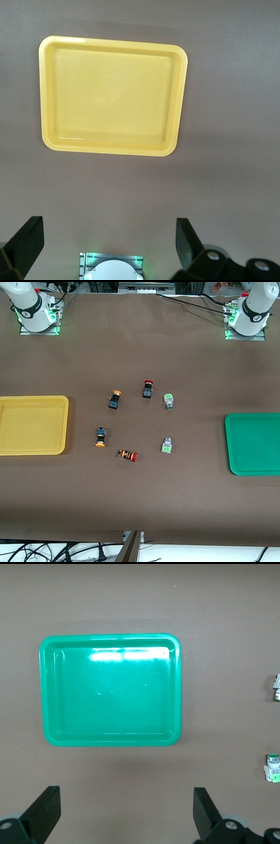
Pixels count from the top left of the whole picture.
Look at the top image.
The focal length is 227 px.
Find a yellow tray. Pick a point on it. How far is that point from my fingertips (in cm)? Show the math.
Where the fingertips would meet: pixel (112, 223), depth ≈ 16.4 cm
Yellow tray: pixel (114, 95), depth ≈ 55.4 cm
Forward = object depth − fingertip depth = 55.4 − 16.4 = 39.0 cm
Right of the fingertips ≈ -2.2 cm
Down from the fingertips ≈ -17.0 cm
Distance = √(forward² + right² + down²) = √(39.0² + (-2.2)² + (-17.0)²) = 42.6 cm
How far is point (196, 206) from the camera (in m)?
0.649
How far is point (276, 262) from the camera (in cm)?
71.8
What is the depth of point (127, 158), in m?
0.602
